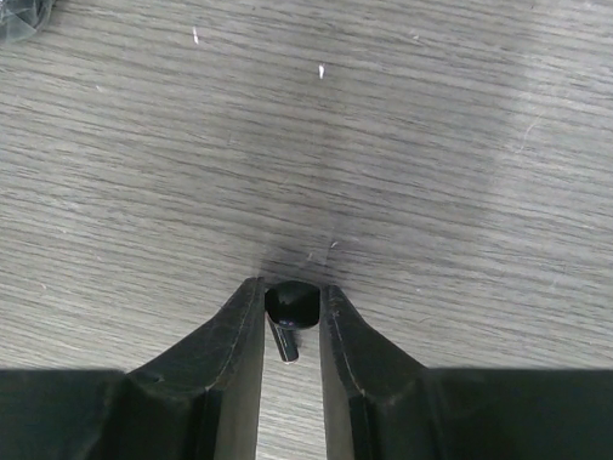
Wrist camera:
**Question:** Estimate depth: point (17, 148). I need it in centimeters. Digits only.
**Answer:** 14.4

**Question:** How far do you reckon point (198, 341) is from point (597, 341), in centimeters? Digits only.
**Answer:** 12.2

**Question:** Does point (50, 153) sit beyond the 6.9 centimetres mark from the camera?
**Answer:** Yes.

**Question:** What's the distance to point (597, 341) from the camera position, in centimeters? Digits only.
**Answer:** 14.5

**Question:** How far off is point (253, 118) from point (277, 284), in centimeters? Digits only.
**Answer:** 5.2

